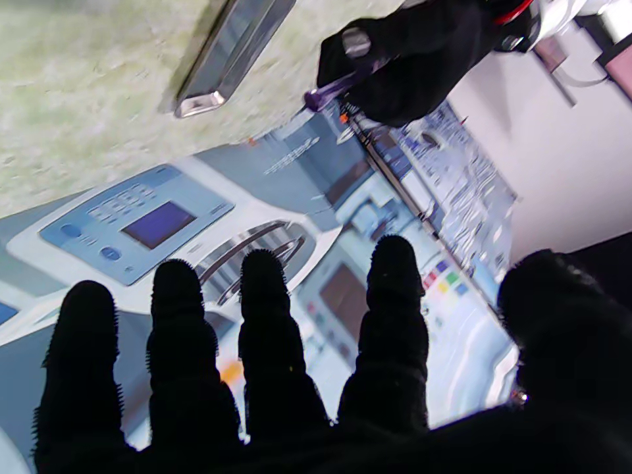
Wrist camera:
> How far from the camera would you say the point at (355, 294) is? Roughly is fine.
Roughly 99 cm from the viewpoint.
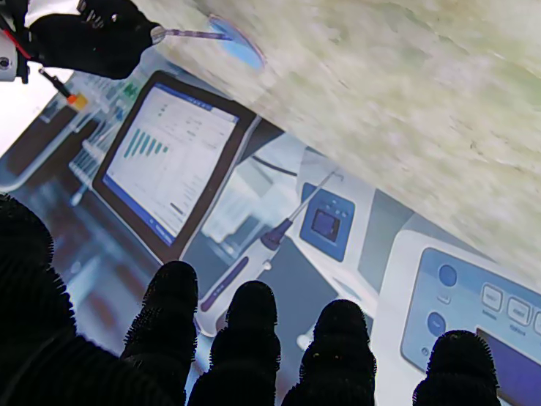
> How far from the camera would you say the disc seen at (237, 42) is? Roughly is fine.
Roughly 48 cm from the viewpoint.
